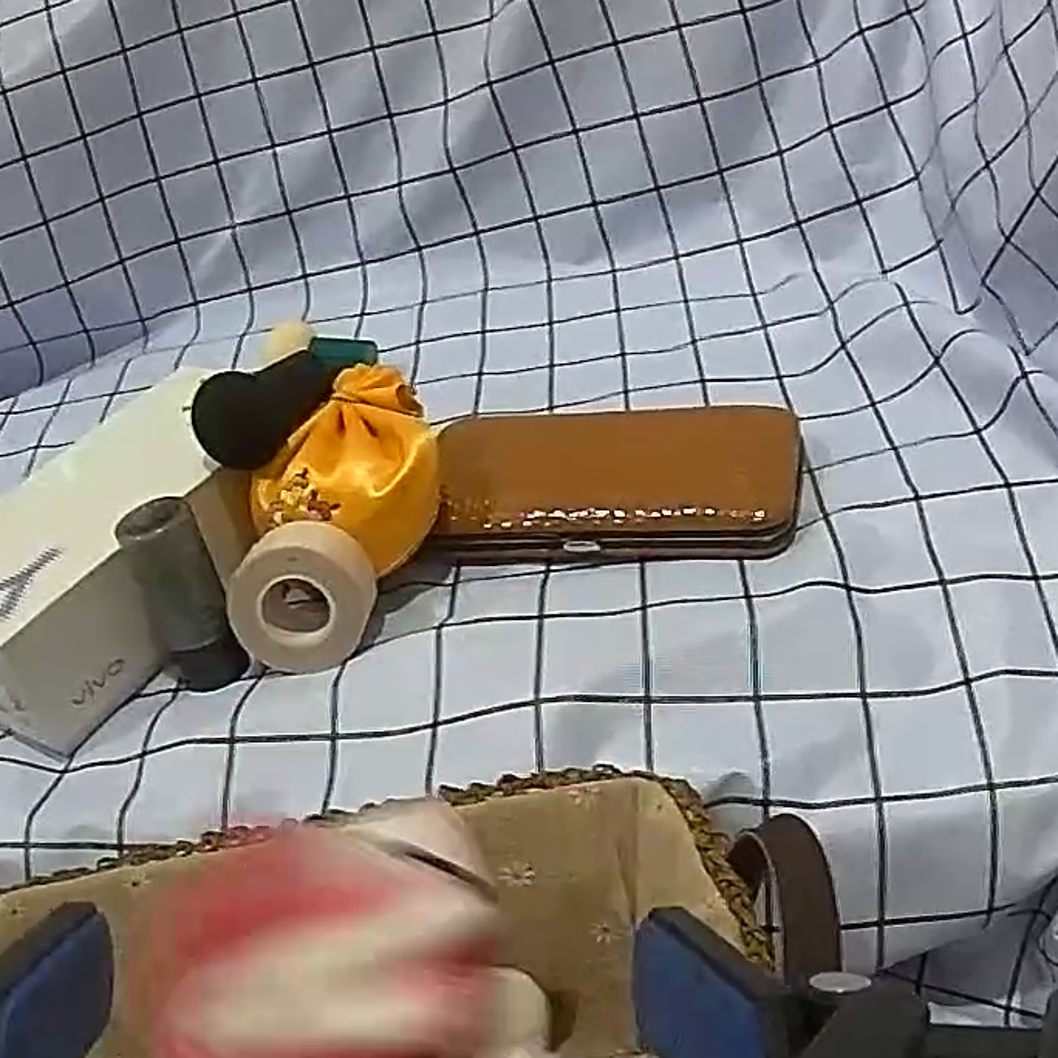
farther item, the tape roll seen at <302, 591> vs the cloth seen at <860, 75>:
cloth
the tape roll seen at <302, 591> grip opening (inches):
2.1
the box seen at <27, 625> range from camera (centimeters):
39.3
